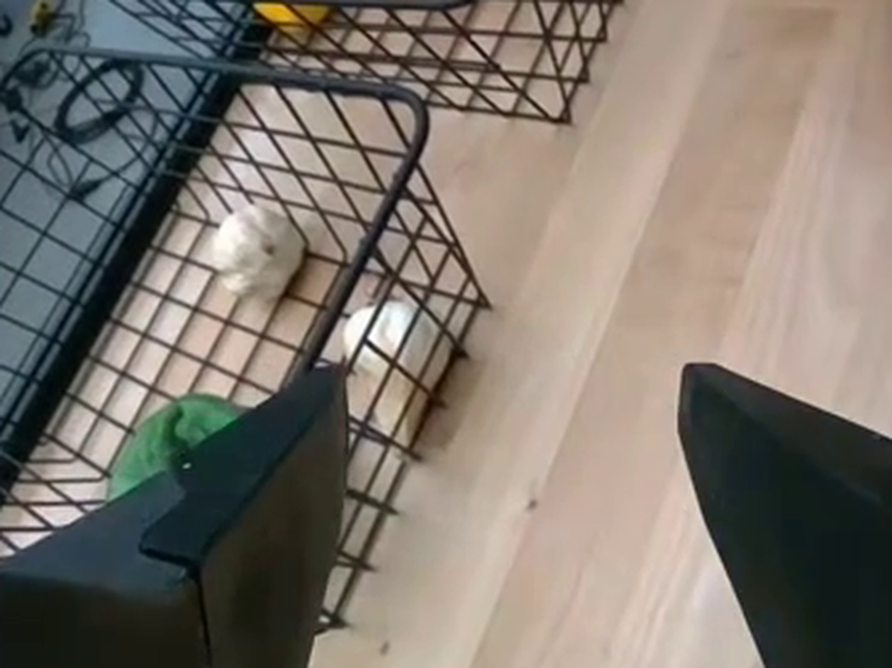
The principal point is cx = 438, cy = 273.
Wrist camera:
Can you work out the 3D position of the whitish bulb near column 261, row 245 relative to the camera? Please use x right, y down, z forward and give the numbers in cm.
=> (-9.0, -1.5, 40.3)
